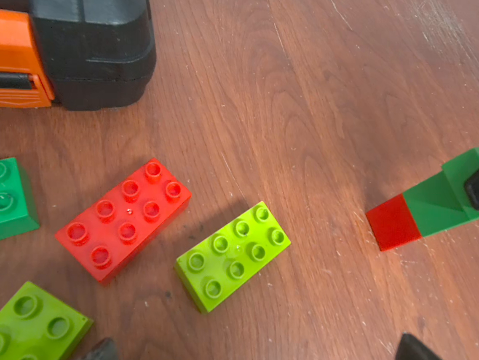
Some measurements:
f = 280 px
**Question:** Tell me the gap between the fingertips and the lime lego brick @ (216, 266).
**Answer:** The gap is 6.8 cm.

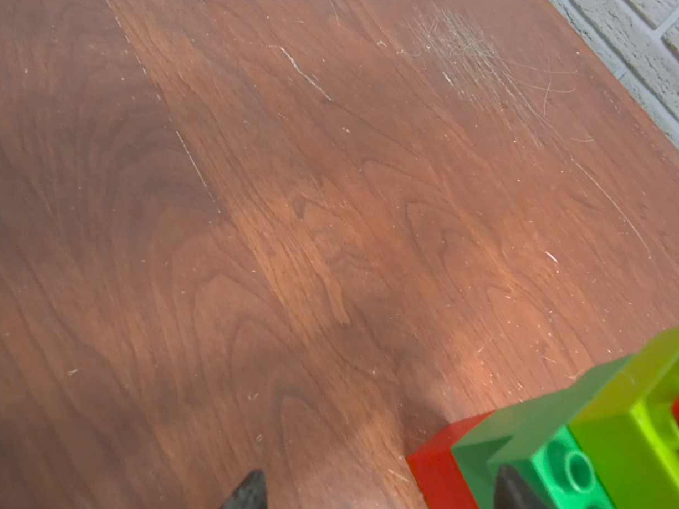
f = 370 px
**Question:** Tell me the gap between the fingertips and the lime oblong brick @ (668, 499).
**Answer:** The gap is 6.5 cm.

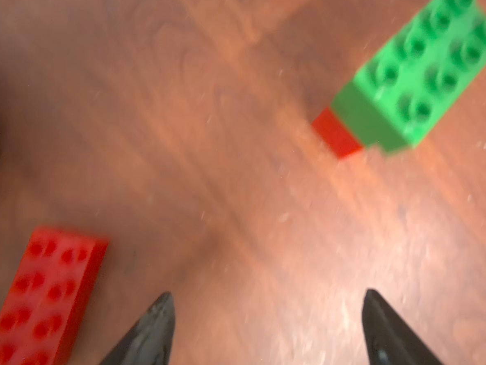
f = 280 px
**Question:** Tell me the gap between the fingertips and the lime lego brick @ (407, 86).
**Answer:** The gap is 8.4 cm.

